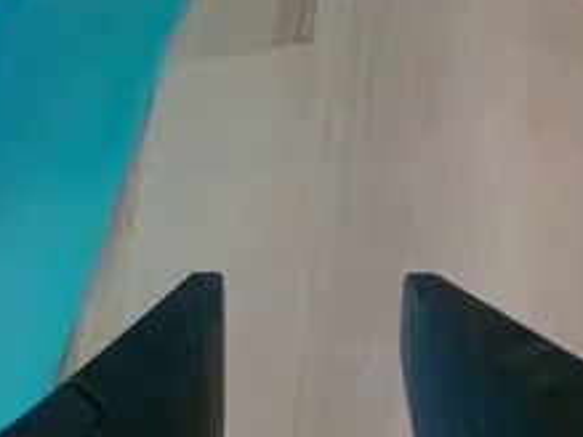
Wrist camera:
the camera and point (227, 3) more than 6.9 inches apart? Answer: yes
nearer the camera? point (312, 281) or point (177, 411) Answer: point (177, 411)
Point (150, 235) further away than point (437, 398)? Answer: yes
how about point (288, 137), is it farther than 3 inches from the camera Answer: yes
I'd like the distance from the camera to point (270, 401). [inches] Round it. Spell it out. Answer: seven inches
